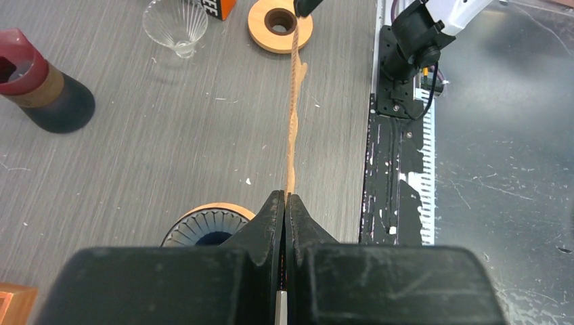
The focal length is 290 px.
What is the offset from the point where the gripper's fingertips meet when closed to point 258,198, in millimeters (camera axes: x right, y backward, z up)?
(-43, -320, -37)

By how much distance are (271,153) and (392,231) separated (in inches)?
9.42

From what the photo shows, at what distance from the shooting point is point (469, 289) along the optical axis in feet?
0.10

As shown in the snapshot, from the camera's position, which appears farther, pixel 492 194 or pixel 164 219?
pixel 492 194

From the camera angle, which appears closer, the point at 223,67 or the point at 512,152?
the point at 223,67

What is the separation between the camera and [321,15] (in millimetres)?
587

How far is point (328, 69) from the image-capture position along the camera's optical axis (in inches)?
21.81

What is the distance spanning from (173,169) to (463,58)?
0.61 meters

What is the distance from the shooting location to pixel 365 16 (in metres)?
0.60

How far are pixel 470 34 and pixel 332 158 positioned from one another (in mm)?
435

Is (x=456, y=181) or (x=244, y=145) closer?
(x=244, y=145)

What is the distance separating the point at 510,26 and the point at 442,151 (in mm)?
373

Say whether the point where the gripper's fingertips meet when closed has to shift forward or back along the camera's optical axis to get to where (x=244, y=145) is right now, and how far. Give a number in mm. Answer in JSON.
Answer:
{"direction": "forward", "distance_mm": 340}

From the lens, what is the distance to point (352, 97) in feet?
1.79

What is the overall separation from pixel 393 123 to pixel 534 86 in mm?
346

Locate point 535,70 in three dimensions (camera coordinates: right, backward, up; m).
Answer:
(0.536, -0.625, 0.204)

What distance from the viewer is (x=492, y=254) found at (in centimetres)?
49.6

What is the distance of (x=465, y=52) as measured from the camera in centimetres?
61.1

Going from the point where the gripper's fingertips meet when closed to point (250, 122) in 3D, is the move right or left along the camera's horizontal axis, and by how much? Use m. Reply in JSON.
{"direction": "left", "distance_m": 0.061}

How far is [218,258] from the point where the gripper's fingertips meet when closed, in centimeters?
11.6

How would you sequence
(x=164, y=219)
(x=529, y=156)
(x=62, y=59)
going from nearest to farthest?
(x=164, y=219)
(x=62, y=59)
(x=529, y=156)

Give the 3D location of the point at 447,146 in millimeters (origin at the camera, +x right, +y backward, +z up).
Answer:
(300, -542, 33)

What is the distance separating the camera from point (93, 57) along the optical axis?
0.49 m

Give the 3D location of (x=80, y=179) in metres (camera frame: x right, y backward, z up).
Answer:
(-0.313, -0.439, -0.023)

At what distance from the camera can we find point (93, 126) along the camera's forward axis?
1.521 ft

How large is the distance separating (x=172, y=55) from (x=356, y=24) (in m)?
0.36

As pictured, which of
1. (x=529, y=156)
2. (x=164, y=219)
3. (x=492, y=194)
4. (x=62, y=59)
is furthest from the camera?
(x=529, y=156)
